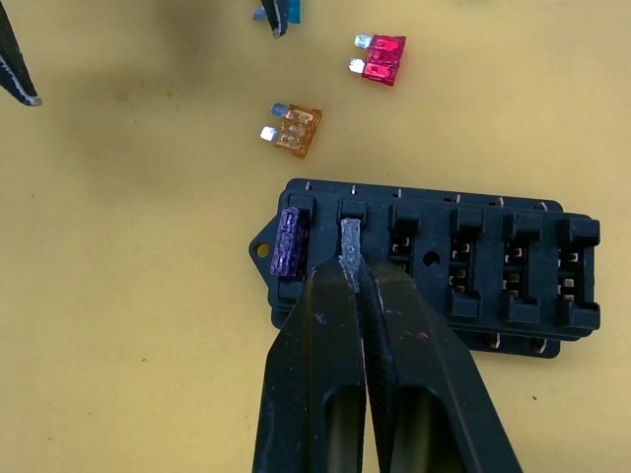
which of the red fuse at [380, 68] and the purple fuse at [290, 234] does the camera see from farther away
The red fuse
